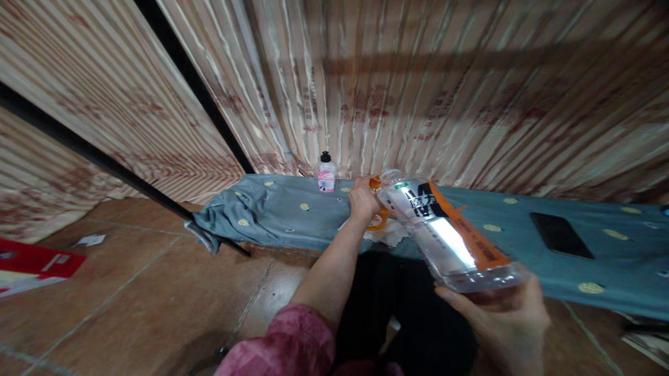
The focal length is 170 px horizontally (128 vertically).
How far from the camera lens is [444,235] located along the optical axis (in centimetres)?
18.8

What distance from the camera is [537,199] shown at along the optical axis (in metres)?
0.57

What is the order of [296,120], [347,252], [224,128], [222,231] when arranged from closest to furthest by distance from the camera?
[347,252] < [222,231] < [224,128] < [296,120]

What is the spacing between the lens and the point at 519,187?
0.94m

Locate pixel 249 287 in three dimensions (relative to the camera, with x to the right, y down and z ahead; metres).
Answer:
(-0.351, 0.560, 0.741)

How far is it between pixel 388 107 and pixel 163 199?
89.9cm

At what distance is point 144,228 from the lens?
1.09 m

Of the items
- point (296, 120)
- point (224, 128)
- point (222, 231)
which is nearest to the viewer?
point (222, 231)

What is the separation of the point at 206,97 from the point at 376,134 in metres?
0.69

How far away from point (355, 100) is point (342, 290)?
880 mm

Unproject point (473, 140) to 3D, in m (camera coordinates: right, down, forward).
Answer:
(0.649, -0.307, 0.755)

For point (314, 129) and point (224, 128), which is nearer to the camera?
point (224, 128)

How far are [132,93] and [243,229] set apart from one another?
128.5 cm

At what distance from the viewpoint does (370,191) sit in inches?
13.15

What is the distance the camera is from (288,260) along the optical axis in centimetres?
82.7

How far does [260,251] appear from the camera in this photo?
882mm

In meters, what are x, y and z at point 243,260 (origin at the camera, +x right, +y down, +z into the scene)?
(-0.440, 0.468, 0.860)

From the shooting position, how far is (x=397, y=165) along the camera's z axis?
0.91m

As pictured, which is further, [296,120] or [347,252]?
[296,120]

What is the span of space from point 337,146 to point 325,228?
2.207 ft

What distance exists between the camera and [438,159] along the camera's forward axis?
889mm

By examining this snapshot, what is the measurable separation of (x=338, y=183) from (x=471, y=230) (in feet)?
1.50
